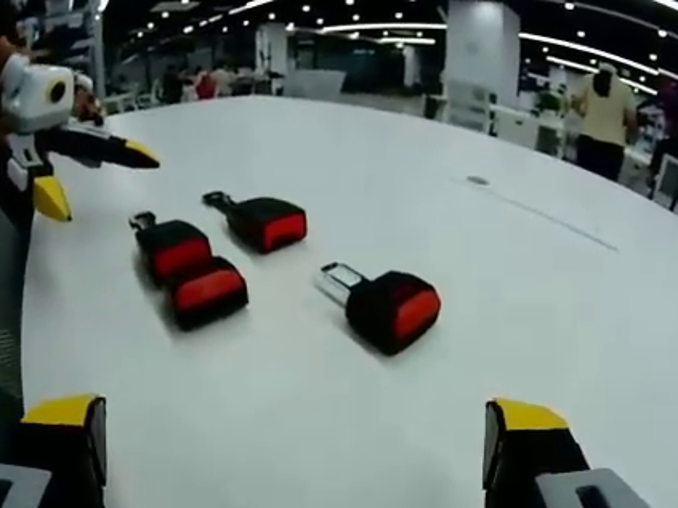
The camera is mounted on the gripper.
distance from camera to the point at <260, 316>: 226 mm
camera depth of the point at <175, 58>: 4898 mm
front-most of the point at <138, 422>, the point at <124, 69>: The point at <138, 422>
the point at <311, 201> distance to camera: 406 mm
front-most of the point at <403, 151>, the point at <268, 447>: The point at <268, 447>
